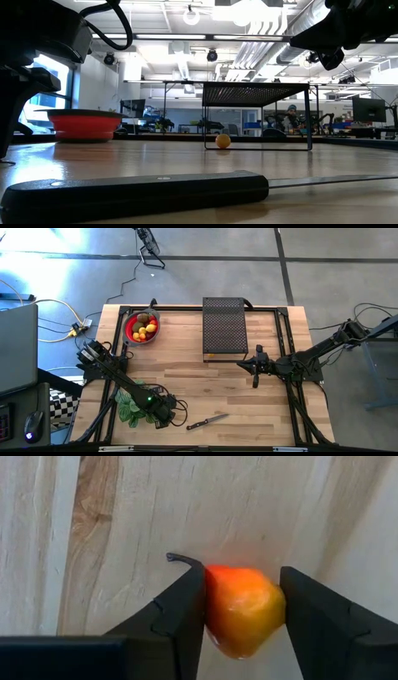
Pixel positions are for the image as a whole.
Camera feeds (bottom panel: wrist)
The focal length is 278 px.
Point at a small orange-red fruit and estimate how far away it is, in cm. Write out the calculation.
Pixel: (241, 612)
Edges: (245, 567), (246, 657)
Span in pixels = sqrt((246 - 245)**2 + (657 - 567)**2) = 90 px
Actual span ~ 3.1 cm
Depth = focal length * actual span / span in pixels = 278 * 3.1 / 90 = 9.6 cm
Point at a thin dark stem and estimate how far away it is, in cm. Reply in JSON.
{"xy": [180, 558], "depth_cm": 11.4}
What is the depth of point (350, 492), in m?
0.112
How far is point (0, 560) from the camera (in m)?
0.112
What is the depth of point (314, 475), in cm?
11.0
